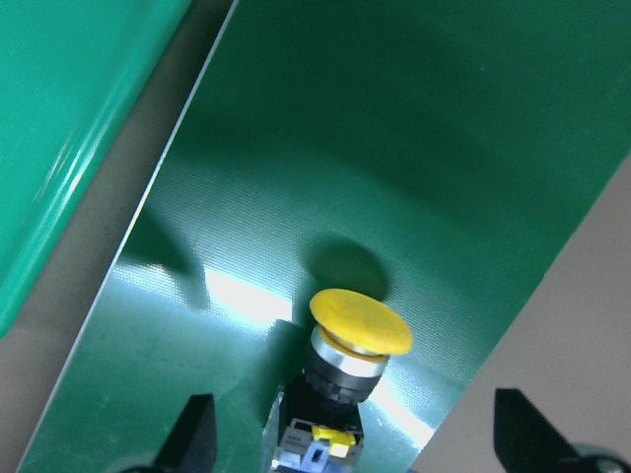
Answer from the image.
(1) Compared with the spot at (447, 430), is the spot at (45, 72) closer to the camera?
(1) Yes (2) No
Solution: 1
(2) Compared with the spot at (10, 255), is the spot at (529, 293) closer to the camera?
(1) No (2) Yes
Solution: 2
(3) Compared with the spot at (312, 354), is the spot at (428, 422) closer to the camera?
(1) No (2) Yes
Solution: 1
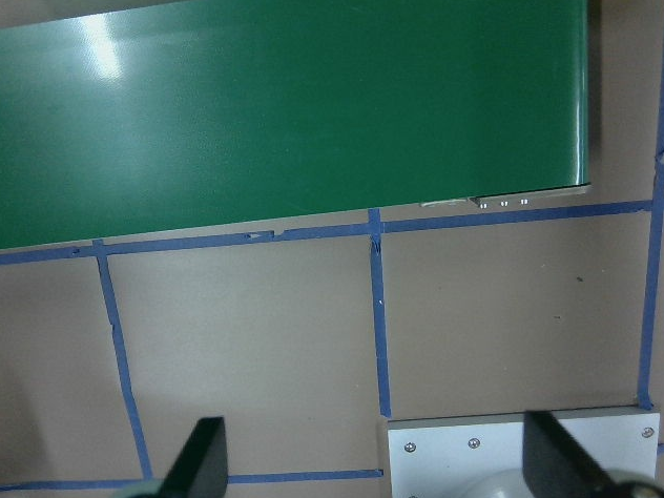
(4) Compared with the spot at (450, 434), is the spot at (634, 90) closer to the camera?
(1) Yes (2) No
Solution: 1
